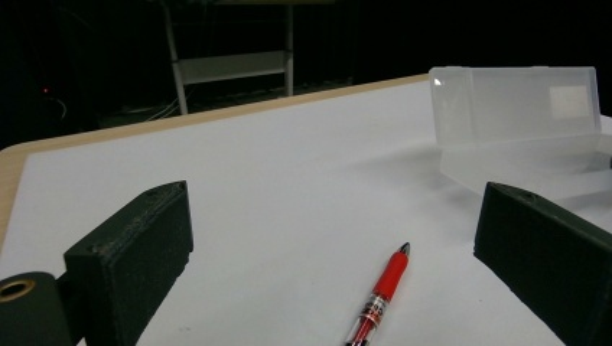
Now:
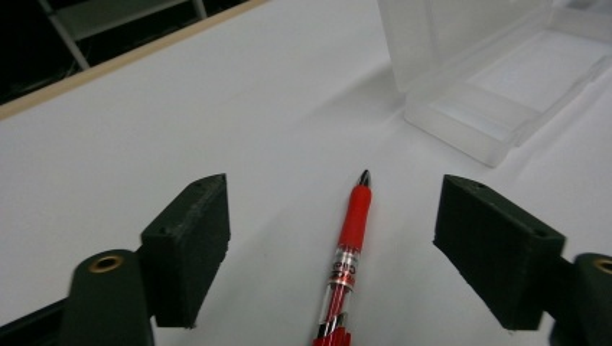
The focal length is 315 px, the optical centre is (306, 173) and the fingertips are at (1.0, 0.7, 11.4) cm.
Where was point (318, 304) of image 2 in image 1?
[347, 330]
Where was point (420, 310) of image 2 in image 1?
out of view
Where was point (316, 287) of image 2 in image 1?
[347, 318]
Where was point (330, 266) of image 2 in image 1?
[362, 305]
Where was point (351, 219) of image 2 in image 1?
[387, 275]
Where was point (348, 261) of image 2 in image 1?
[379, 304]
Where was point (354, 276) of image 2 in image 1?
[380, 317]
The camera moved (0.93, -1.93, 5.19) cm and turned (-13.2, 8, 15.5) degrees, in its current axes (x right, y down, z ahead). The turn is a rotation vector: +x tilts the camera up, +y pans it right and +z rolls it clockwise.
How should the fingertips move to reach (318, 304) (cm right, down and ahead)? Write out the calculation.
Same point in image 1: (347, 330)
Lens distortion: small
Corrected for the turn = (347, 330) rotated by (13.2, -8, -15.5) degrees = (329, 237)
Parallax in y = 237 - 304 = -67 px
Pixels from centre = 237 - 173 = 64 px
Depth = (focal length * move down - pixels from centre * move ahead) / parallax = (315 * (-1.93) - 64 * 5.19) / (-67) = (-607.95 - 332.16) / (-67) = -940.11 / (-67) = 14.0 cm
Right of the camera = (x - centre x) * depth / focal length = (318 - 306) * 14.0 / 315 = 0.5 cm
Down from the camera = (y - centre y) * depth / focal length = (304 - 173) * 14.0 / 315 = 5.8 cm
Offset = (right, down, depth) - fingertips = (0.5, 5.8, 14.0) - (1.0, 0.7, 11.4) = (-0.5, 5.1, 2.6) cm
Between the fingers? no
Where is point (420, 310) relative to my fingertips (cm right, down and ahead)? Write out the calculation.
Same point in image 1: out of view, so can't triangulate
Depth: about 13.9 cm
Right of the camera = (x - centre x) * depth / focal length = (420 - 306) * 13.9 / 315 = 5.0 cm
Down from the camera = (y - centre y) * depth / focal length = (310 - 173) * 13.9 / 315 = 6.0 cm
Offset = (right, down, depth) - fingertips = (5.0, 6.0, 13.9) - (1.0, 0.7, 11.4) = (4.0, 5.3, 2.5) cm
Between the fingers? no
